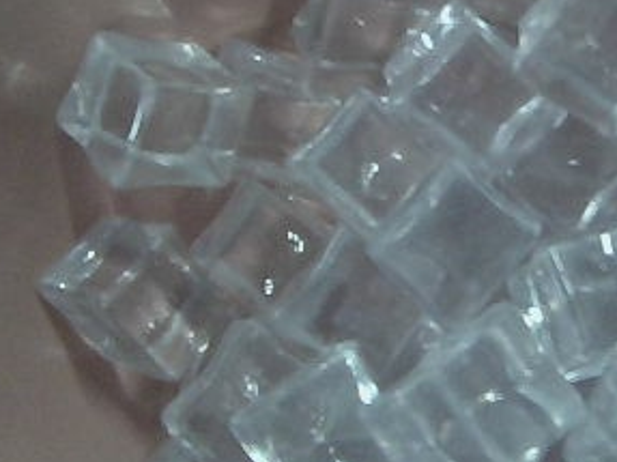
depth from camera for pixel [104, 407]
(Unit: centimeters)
18.8 cm
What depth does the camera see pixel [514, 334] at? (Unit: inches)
6.1 in
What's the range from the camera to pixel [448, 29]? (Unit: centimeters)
16.2 cm
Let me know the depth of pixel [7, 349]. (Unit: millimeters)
181 mm
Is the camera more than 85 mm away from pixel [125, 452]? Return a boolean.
True
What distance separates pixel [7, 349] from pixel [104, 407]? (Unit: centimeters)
2.0 cm
